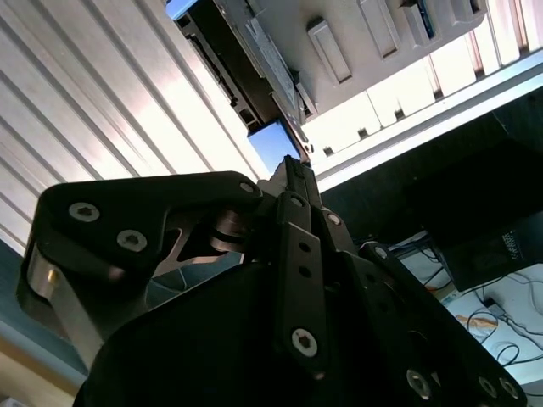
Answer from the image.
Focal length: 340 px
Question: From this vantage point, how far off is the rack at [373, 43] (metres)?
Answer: 0.294 m

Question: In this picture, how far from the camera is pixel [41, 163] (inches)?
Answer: 14.6 in

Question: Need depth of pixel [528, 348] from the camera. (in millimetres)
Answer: 1563 mm

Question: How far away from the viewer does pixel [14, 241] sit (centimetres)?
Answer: 42.6 cm

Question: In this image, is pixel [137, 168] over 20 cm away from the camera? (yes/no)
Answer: yes

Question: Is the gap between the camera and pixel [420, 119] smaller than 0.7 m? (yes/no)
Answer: yes

